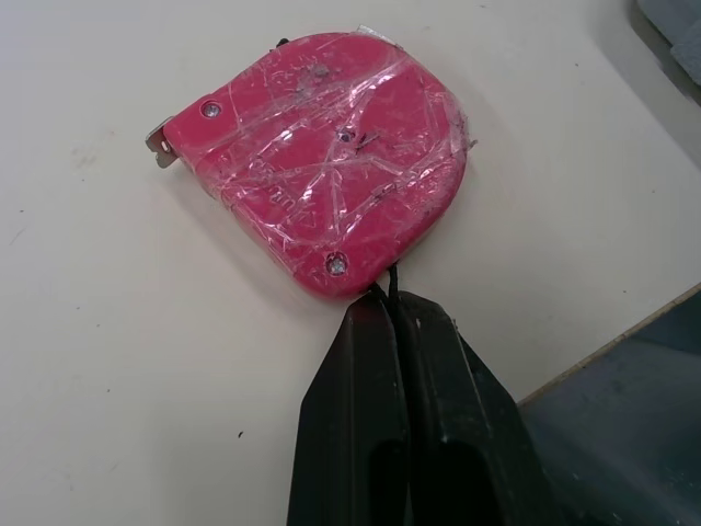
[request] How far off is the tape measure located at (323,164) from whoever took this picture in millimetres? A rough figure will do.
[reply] Its depth is about 94mm.
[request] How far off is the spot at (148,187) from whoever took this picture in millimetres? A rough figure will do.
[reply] Maybe 104mm.
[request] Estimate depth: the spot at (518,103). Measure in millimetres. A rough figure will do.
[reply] Its depth is about 118mm.
